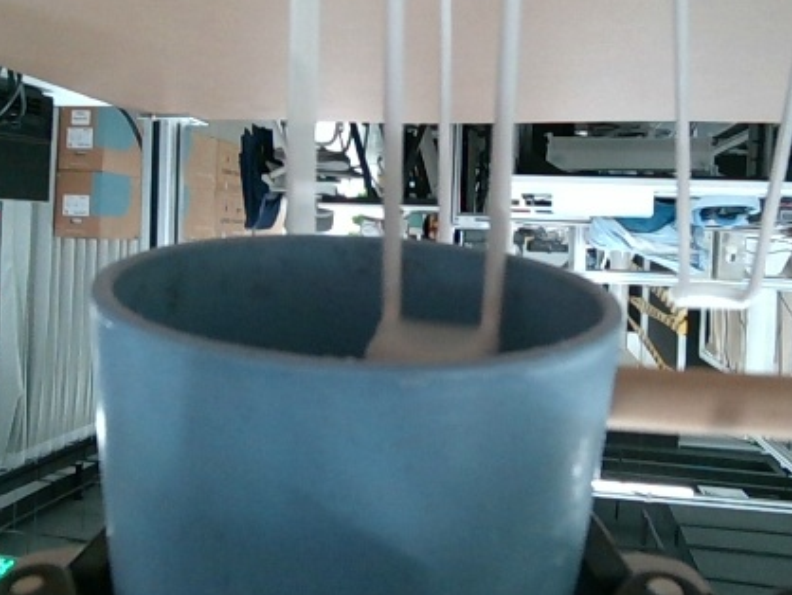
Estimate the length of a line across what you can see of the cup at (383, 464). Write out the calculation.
Actual size ≈ 7.3 cm
Endpoints: (103, 464), (597, 464)
Apparent size = 597 − 103 = 494 px
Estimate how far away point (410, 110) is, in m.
0.80
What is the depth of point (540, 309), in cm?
13.7
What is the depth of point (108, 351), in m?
0.10
